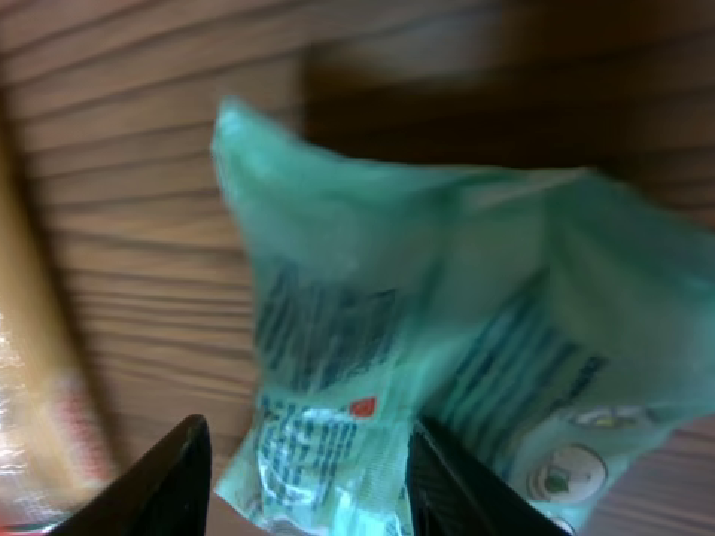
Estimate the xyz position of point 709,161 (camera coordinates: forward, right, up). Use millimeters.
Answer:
(78, 53, 16)

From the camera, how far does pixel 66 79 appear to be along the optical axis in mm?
97

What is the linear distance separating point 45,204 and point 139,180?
3.3 cm

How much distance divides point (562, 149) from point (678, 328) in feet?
0.11

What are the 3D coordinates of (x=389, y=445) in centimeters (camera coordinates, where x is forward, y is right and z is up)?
(10.4, 0.7, -3.8)

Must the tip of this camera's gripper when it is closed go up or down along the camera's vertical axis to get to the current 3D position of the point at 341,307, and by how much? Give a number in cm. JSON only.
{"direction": "up", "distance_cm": 2.7}

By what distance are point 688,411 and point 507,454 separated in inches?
1.23

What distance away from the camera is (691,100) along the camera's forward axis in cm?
7.4

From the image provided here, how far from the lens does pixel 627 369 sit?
86mm

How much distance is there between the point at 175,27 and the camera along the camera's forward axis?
86 mm

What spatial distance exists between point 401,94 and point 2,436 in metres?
0.14

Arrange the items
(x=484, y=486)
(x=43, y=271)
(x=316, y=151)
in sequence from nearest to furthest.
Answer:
(x=484, y=486), (x=316, y=151), (x=43, y=271)

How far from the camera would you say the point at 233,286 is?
0.12 m

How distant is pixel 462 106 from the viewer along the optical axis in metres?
0.08

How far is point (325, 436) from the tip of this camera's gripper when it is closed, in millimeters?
11

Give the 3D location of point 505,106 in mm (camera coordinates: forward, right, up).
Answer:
(80, 24, 26)

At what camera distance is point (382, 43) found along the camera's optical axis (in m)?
0.08

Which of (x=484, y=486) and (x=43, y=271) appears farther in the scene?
(x=43, y=271)

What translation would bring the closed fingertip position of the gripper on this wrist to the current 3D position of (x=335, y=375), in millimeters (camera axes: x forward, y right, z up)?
(4, 6, 12)

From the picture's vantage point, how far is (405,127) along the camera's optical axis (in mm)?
86

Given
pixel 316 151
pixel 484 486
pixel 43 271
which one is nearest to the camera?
pixel 484 486

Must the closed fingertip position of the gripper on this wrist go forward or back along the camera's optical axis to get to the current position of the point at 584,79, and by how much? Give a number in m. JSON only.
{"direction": "back", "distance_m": 0.018}

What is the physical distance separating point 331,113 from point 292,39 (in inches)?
0.56

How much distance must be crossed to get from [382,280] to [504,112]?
35mm

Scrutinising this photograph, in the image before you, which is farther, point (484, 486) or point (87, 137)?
point (87, 137)

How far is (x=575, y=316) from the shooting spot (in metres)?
0.09
